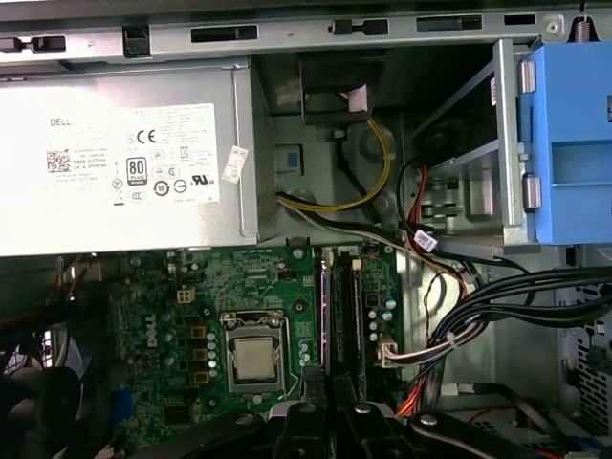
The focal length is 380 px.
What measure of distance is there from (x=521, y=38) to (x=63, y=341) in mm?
281

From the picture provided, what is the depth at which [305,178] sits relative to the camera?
313 millimetres

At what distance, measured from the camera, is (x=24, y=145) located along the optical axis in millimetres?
164

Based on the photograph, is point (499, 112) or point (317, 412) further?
point (499, 112)

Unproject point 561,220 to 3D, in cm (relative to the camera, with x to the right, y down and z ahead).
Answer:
(10.3, -0.5, 15.1)

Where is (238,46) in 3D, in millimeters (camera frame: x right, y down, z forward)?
(-27, -76, 153)

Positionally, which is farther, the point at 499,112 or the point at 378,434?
the point at 499,112

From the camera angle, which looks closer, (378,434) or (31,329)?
(378,434)

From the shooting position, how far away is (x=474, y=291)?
0.806 feet

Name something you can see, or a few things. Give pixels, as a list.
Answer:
- nearby cables [526,283]

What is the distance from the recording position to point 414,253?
0.934 ft

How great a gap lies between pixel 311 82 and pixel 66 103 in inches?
4.20

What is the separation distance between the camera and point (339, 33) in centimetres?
15.3

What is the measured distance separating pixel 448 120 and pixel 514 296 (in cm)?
11.8

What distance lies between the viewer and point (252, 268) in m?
0.305

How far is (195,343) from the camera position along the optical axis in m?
0.305

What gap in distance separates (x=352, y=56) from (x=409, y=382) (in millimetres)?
206

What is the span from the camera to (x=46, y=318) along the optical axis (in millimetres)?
208
